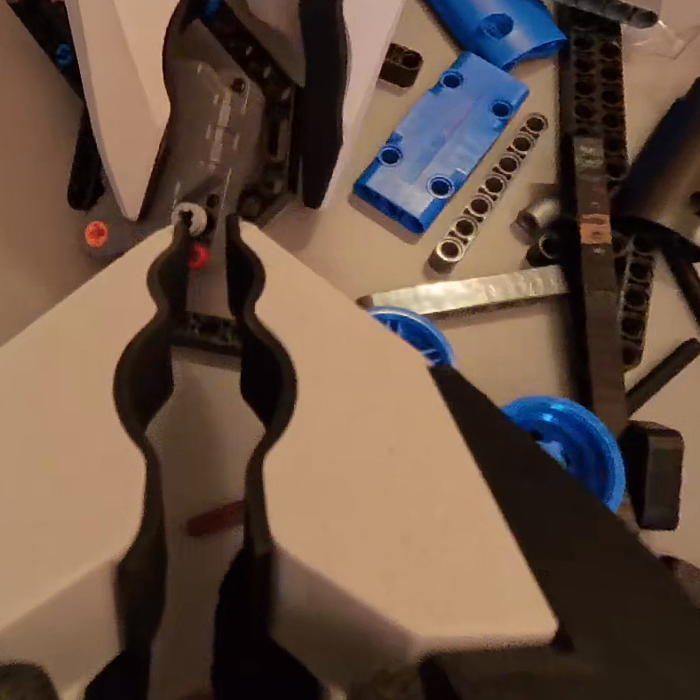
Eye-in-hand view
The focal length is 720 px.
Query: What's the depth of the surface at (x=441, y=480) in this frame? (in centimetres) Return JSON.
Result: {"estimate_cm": 8.3}
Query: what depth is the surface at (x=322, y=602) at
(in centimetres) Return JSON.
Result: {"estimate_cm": 7.1}
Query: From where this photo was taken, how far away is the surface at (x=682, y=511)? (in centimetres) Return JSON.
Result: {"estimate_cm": 19.3}
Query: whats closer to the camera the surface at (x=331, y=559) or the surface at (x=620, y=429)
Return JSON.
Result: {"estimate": "surface at (x=331, y=559)"}
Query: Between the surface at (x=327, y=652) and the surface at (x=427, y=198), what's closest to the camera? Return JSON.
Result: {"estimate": "surface at (x=327, y=652)"}
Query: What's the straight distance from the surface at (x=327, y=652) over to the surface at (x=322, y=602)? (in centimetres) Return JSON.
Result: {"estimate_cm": 0.7}
